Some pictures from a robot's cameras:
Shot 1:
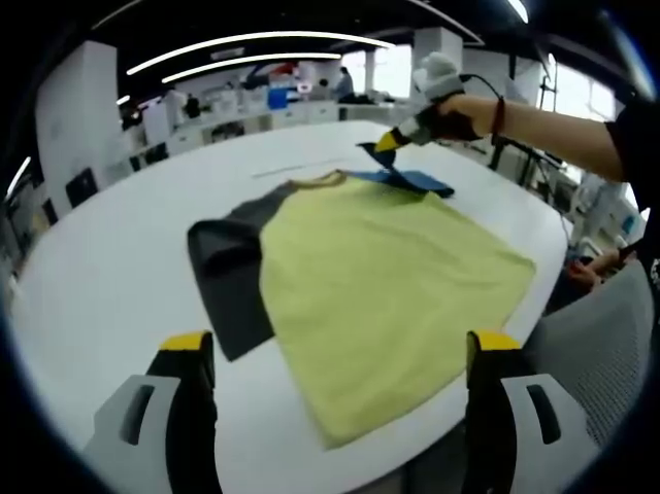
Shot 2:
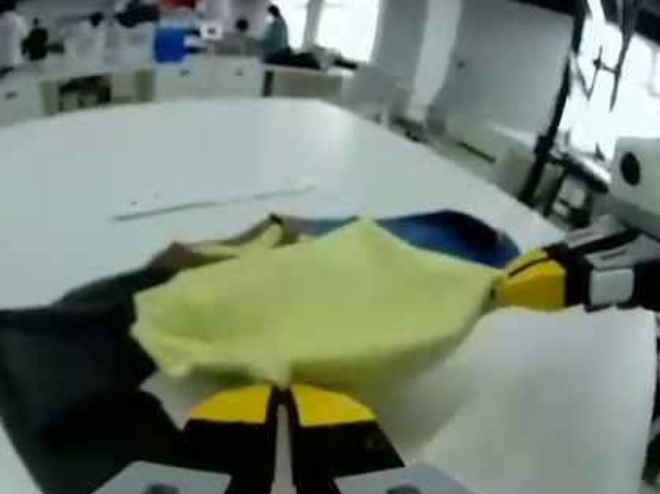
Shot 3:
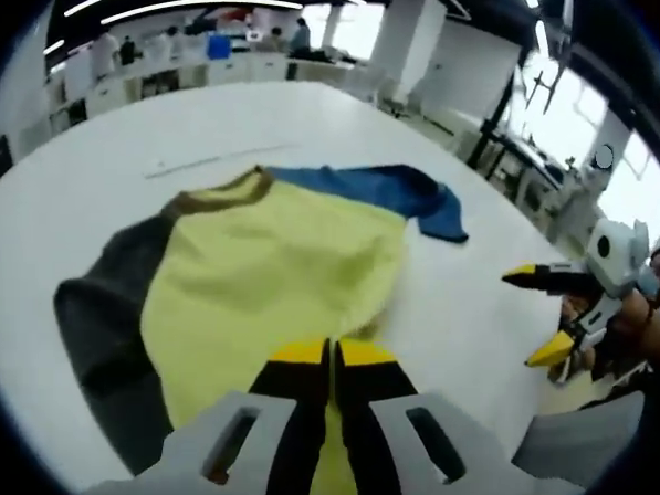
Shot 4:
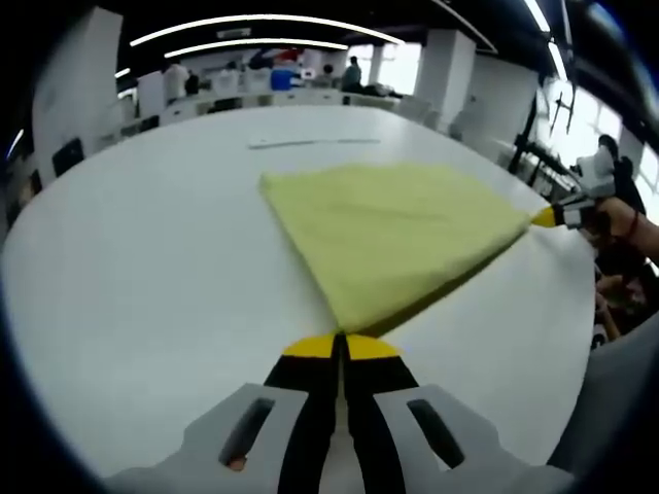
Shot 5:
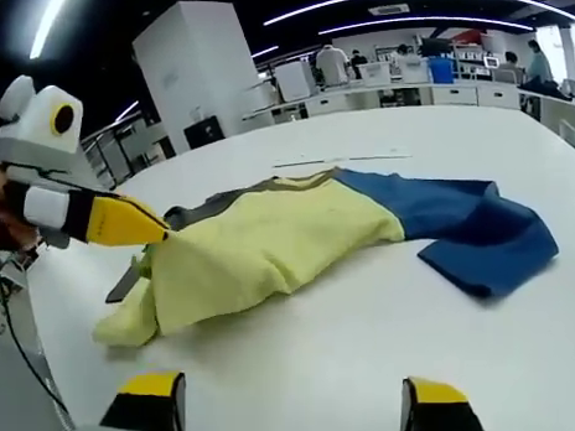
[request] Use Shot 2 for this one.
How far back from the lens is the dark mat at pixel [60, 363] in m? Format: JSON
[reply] {"value_m": 0.150}
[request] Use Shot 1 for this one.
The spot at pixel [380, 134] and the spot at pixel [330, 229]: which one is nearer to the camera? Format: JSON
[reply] {"value": "spot at pixel [330, 229]"}
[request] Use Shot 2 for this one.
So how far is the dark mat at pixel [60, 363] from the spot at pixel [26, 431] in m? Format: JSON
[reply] {"value_m": 0.054}
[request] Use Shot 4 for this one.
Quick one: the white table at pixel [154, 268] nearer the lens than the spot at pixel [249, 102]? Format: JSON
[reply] {"value": true}
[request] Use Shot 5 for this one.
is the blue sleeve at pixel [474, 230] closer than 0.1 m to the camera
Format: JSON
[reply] {"value": false}
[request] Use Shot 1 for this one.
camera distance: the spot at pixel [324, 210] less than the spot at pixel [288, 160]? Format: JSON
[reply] {"value": true}
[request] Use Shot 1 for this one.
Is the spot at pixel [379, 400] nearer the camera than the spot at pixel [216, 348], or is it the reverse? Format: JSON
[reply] {"value": "spot at pixel [379, 400]"}
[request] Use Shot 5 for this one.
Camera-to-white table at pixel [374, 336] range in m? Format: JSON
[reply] {"value_m": 0.160}
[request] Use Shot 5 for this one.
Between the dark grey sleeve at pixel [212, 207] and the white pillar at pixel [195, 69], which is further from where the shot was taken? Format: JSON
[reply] {"value": "white pillar"}
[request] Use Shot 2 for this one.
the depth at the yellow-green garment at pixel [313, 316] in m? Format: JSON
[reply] {"value_m": 0.150}
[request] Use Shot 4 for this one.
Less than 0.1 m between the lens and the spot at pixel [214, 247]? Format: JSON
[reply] {"value": false}
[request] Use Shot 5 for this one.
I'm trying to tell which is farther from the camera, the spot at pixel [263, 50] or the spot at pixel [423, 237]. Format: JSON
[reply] {"value": "spot at pixel [263, 50]"}
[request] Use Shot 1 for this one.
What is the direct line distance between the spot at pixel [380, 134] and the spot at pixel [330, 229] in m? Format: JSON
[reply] {"value_m": 0.708}
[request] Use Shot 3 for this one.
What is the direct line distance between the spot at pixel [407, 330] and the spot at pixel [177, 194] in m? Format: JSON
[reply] {"value_m": 0.305}
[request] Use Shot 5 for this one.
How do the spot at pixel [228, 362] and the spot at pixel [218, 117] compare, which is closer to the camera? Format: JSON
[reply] {"value": "spot at pixel [228, 362]"}
